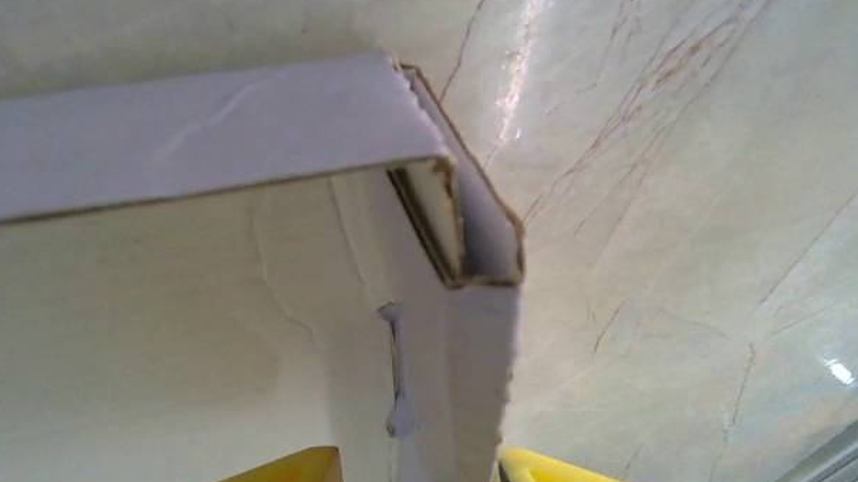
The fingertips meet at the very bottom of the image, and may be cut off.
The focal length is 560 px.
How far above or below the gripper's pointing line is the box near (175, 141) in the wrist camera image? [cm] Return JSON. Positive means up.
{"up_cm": 5.9}

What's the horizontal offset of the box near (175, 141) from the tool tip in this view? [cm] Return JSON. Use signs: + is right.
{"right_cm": -2.5}

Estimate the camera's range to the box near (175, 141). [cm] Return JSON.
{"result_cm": 5.6}

